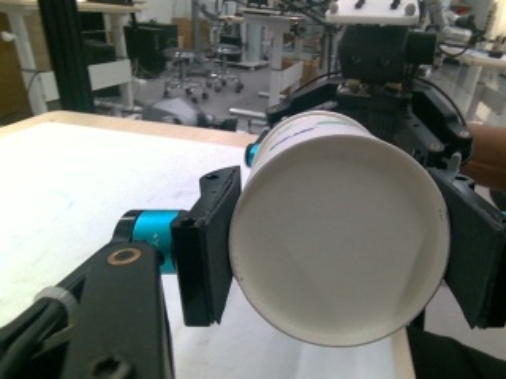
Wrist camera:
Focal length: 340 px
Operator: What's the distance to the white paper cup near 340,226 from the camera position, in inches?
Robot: 3.3in
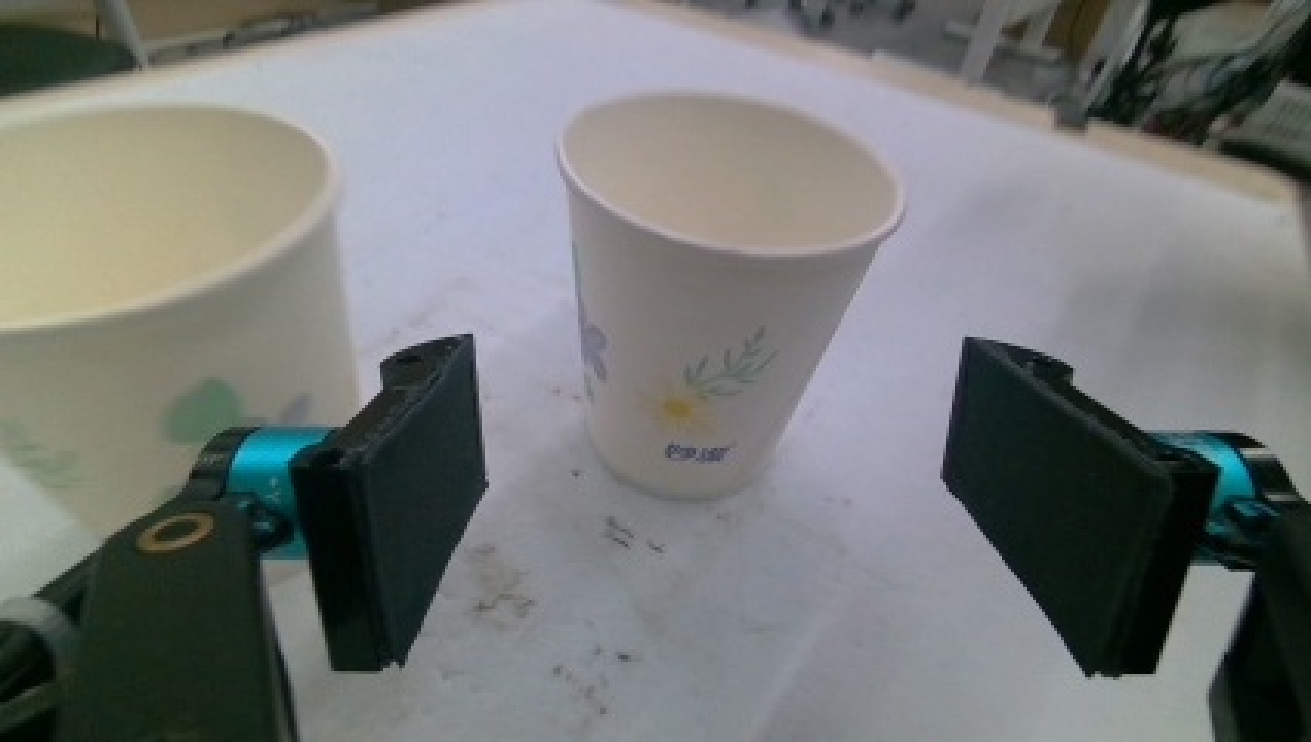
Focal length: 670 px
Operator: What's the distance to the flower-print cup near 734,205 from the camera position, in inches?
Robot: 6.6in
